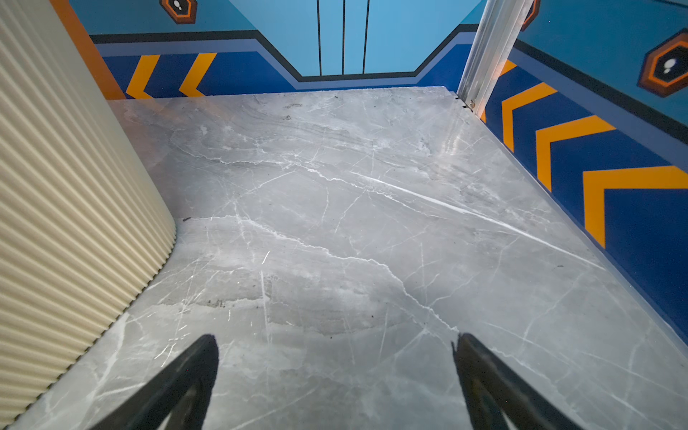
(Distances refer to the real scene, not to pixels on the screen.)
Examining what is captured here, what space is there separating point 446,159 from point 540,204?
0.326 feet

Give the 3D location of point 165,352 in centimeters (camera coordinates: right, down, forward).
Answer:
(-11.1, 8.8, 15.7)

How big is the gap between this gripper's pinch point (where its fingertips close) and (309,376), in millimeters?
74

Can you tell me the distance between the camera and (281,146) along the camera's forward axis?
0.302m

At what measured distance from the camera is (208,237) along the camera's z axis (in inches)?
8.43

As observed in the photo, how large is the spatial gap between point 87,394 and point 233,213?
5.59 inches

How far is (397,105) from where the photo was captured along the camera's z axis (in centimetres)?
37.0

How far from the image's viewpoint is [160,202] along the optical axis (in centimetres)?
19.2

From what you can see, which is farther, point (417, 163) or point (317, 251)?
point (417, 163)

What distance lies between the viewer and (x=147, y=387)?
0.068 meters

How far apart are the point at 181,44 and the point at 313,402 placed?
0.450 metres

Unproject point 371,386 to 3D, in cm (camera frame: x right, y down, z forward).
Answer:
(2.1, 10.1, 14.6)

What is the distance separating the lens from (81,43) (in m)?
0.339

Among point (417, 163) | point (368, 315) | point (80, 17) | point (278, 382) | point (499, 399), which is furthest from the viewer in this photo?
point (80, 17)

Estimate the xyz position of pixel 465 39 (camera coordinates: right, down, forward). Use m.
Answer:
(0.211, -0.257, 0.391)

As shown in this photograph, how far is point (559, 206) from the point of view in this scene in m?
0.306

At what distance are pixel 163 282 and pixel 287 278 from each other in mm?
96

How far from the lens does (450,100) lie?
382 mm

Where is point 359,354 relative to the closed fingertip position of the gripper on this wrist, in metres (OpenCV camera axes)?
(0.017, 0.039, 0.062)

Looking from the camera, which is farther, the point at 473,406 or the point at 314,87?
the point at 314,87

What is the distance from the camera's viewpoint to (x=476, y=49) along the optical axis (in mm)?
390

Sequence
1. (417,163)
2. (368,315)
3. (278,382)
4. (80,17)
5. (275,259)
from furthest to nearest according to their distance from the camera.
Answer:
1. (80,17)
2. (417,163)
3. (275,259)
4. (368,315)
5. (278,382)

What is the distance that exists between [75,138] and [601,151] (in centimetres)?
44.1

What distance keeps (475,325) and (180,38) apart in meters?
0.482

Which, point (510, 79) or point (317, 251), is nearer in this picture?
point (317, 251)

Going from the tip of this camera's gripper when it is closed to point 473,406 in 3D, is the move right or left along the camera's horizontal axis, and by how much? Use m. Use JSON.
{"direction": "right", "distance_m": 0.048}

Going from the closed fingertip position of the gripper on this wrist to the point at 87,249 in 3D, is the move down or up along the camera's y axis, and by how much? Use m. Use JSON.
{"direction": "up", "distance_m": 0.028}
